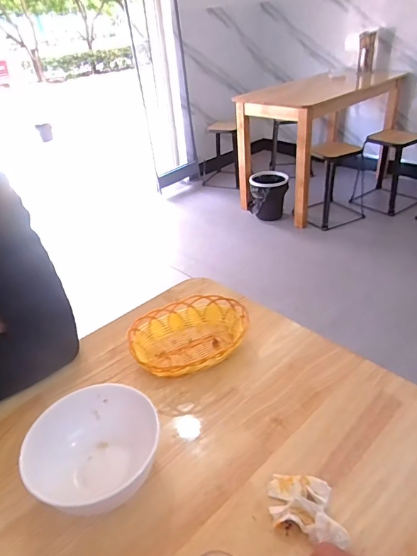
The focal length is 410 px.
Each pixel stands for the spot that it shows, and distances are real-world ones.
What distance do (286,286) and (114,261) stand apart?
3.440 ft

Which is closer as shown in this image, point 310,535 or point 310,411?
point 310,535

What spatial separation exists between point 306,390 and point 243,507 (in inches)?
7.55

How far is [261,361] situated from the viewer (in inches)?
24.91

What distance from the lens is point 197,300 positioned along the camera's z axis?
0.69 meters

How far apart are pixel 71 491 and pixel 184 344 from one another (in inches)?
10.25

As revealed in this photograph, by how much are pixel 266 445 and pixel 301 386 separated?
0.11 m

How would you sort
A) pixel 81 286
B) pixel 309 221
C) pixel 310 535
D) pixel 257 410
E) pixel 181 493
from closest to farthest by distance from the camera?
1. pixel 310 535
2. pixel 181 493
3. pixel 257 410
4. pixel 81 286
5. pixel 309 221

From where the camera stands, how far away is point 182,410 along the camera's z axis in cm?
57.4

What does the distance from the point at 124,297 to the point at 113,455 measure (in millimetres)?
1720

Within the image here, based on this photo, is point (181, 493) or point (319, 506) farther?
point (181, 493)

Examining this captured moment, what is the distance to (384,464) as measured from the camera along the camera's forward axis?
1.590 ft

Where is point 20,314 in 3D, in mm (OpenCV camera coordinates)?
(-282, 55, 614)

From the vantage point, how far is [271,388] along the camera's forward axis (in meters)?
0.58

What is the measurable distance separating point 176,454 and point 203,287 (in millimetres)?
362

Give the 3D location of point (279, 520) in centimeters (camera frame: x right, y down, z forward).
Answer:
(7.3, 25.2, 42.4)

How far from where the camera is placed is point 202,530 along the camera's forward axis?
16.97 inches

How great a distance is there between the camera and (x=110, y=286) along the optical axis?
88.94 inches

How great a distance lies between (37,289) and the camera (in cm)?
63.4

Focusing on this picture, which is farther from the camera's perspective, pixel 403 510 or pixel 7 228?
pixel 7 228

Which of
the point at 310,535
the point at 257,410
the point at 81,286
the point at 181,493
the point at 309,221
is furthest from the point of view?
the point at 309,221

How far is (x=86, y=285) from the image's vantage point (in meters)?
2.24

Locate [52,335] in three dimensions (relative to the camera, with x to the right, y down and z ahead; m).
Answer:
(-0.246, 0.090, 0.643)
